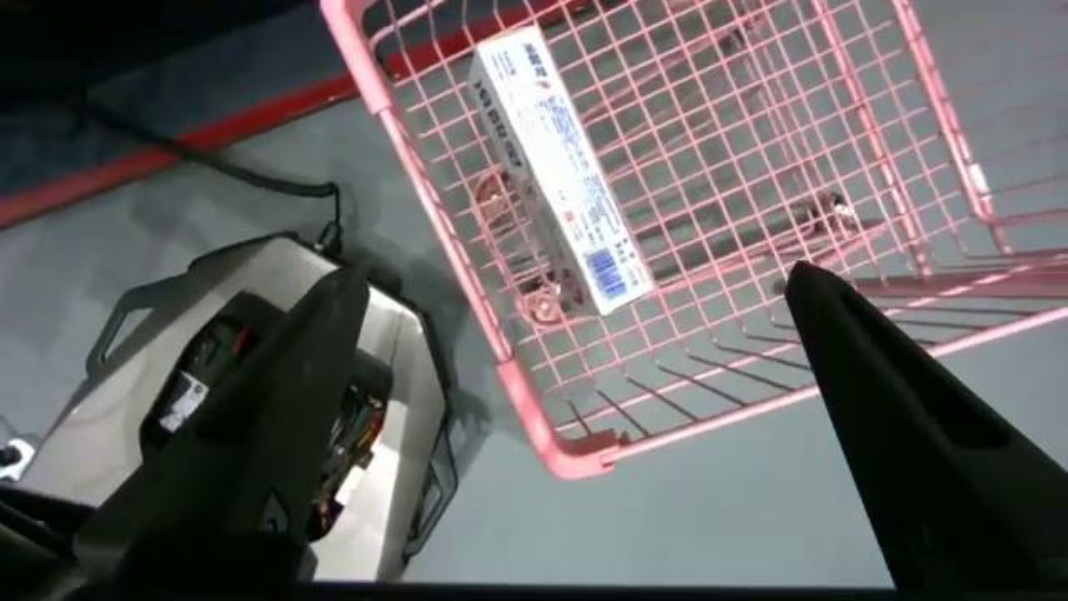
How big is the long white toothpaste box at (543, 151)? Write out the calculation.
Physical span ≈ 19.8 cm
Opposite edges: (493, 39), (614, 309)
Span in pixels = √((614 - 493)² + (309 - 39)²) = 296 px
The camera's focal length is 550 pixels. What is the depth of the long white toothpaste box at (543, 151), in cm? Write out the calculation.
Depth = focal length × physical span / span in pixels = 550 × 19.8 / 296 = 36.8 cm
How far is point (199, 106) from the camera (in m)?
0.92
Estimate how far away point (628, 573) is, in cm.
106.3
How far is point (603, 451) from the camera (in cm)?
31.2
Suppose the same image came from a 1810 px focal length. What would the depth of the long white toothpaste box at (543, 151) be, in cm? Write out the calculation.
Depth = focal length × physical span / span in pixels = 1810 × 19.8 / 296 = 121.1 cm
